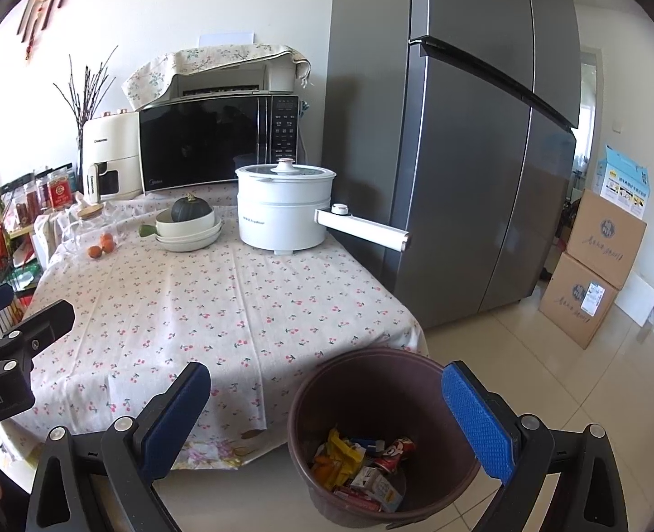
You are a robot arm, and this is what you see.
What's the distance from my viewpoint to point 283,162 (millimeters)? I'd estimate 610 mm.
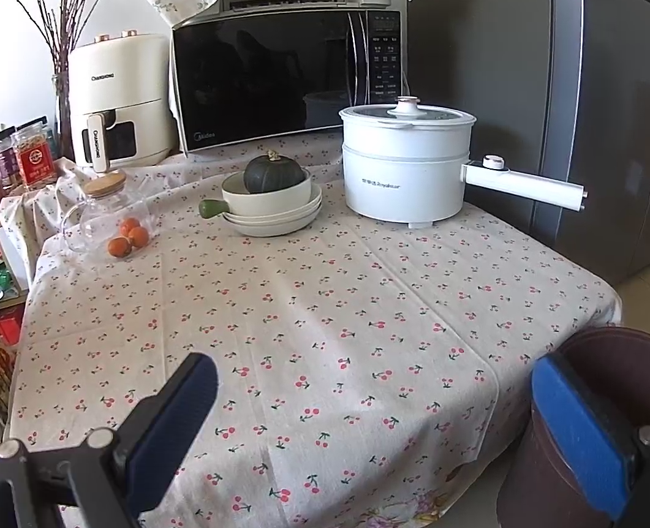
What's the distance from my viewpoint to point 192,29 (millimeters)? I'd estimate 538 mm.
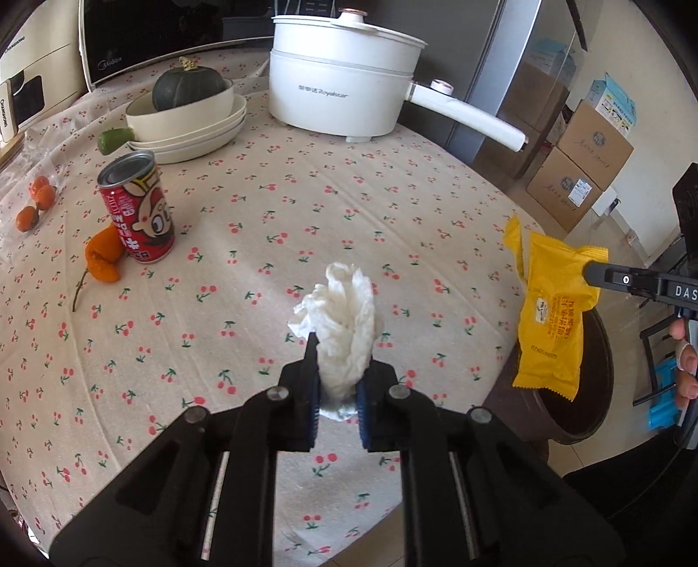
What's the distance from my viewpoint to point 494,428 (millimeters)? I'd estimate 56 mm.
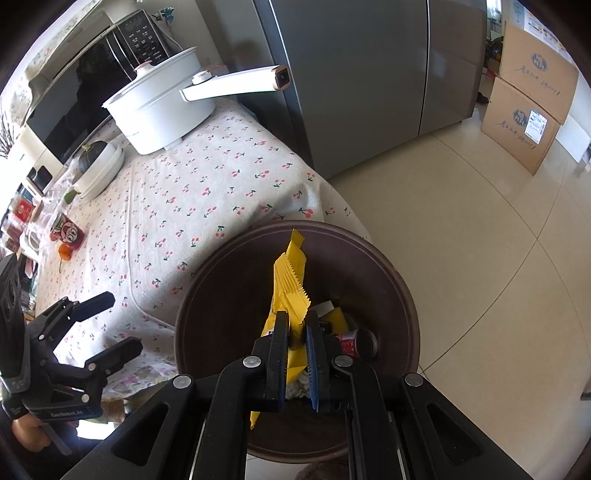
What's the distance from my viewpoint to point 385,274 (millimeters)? I'd estimate 214 mm.
